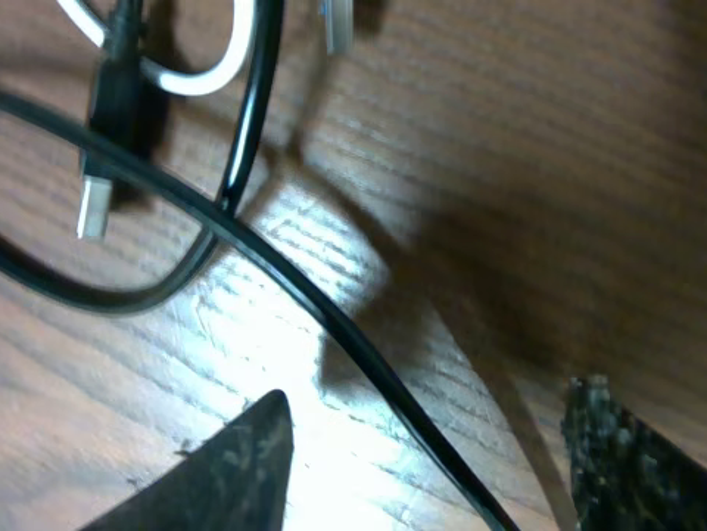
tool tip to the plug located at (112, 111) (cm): 8.7
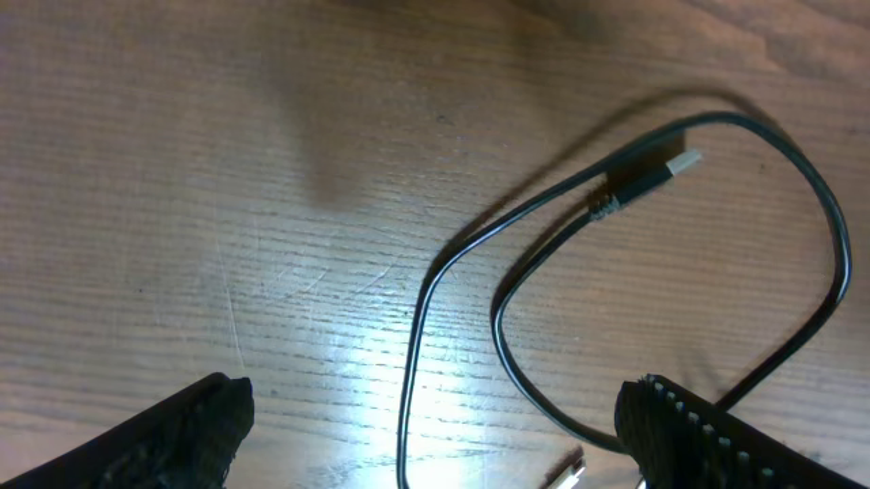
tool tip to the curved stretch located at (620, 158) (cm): 12.3
